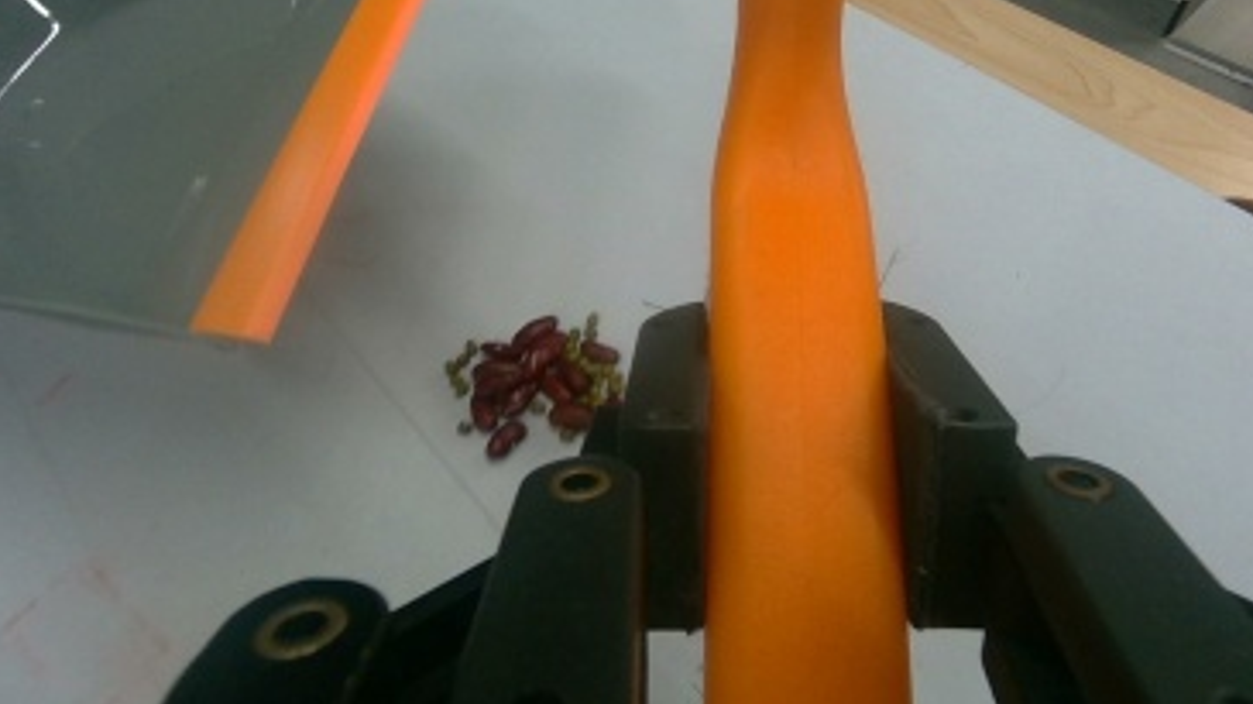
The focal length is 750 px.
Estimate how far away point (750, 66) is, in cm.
12.1
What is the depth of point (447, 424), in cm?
24.5
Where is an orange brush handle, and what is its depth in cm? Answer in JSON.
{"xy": [805, 585], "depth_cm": 7.7}
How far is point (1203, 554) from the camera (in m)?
0.222
